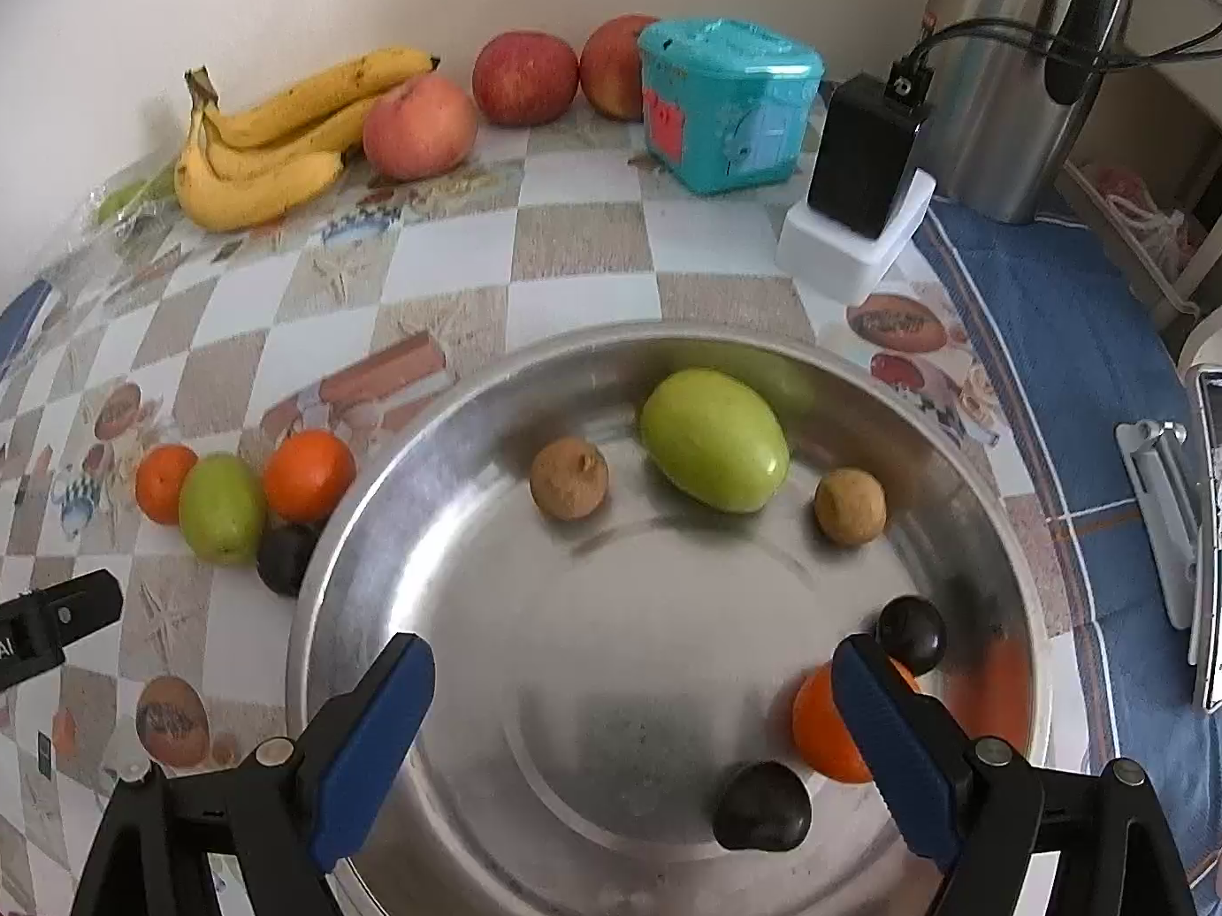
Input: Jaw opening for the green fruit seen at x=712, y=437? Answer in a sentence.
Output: The green fruit seen at x=712, y=437 has a width of 1.9 in.
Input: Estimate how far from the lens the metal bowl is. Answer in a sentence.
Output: In this image, the depth of the metal bowl is roughly 5.4 in.
